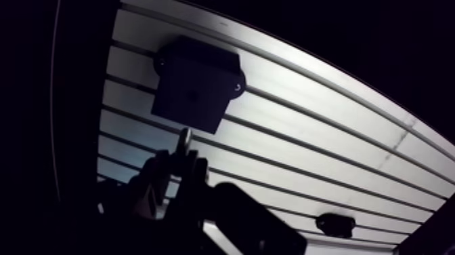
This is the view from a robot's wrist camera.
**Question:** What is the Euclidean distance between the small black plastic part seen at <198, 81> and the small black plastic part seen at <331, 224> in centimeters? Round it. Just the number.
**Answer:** 41

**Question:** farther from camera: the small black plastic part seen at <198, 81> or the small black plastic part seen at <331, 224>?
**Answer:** small black plastic part seen at <331, 224>

